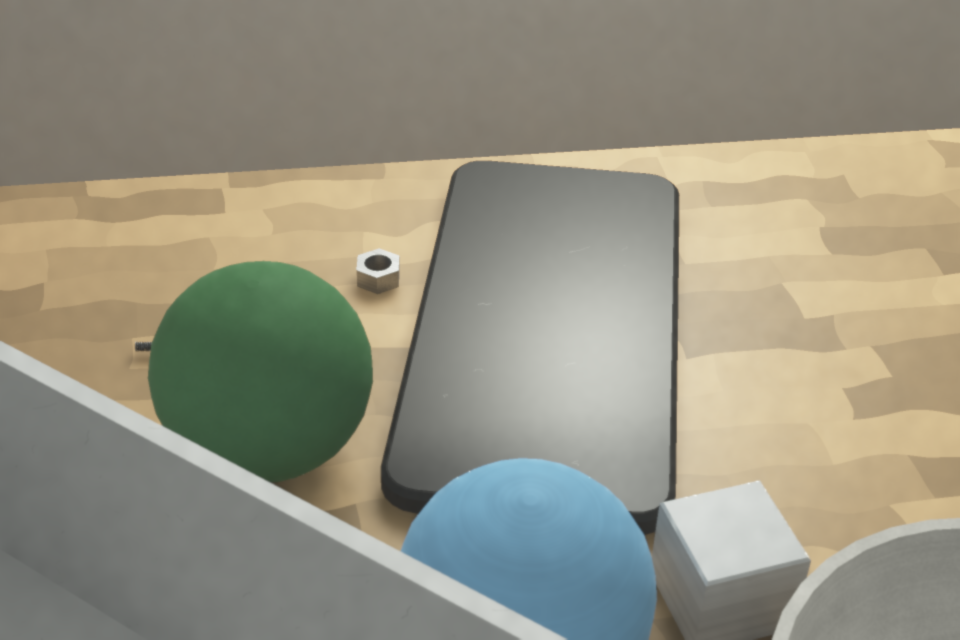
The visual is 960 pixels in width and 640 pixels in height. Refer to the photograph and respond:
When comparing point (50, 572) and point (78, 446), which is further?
point (50, 572)

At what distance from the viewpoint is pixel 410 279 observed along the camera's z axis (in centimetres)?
43.0

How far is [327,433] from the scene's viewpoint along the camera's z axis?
1.105 ft

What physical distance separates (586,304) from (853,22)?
1.509 feet

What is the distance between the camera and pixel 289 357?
326 millimetres

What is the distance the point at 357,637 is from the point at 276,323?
92 mm

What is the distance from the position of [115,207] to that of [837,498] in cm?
24.9

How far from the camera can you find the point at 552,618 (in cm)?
27.1

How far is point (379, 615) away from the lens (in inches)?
9.99

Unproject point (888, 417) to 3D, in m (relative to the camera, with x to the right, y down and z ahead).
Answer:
(0.114, 0.027, 0.385)

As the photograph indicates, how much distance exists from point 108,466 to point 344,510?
85 mm

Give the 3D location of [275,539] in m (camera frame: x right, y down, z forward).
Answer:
(-0.039, 0.041, 0.260)

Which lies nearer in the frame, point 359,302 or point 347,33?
point 359,302

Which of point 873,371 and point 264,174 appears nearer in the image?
point 873,371

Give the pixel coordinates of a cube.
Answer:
(727,563)

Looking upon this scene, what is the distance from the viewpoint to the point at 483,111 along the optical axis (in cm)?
79.9

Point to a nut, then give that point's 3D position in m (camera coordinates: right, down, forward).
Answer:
(378, 271), at (-0.031, -0.015, 0.421)

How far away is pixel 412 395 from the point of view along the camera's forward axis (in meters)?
0.376

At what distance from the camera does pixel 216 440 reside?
0.330 m
